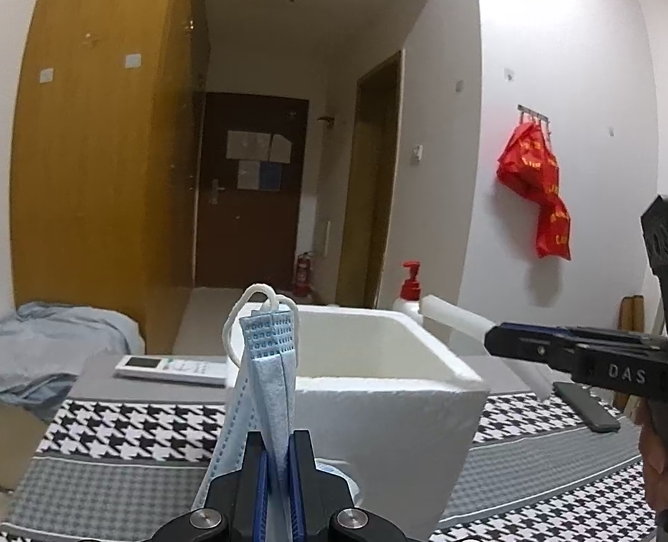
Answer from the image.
Q1. Compute the depth of the black phone at pixel column 587, row 405 in camera coordinates. Answer in mm. Roughly is fine. Just the number.
A1. 570

Q2. Where along the depth axis is the remote control at pixel column 171, row 368, counting from the camera? Answer in mm. Roughly is fine. Just the number.
A2. 515

Q3. Which would the camera see as farther away: the light blue cloth at pixel column 44, row 351 or the foam strip at pixel column 454, row 313?
A3. light blue cloth

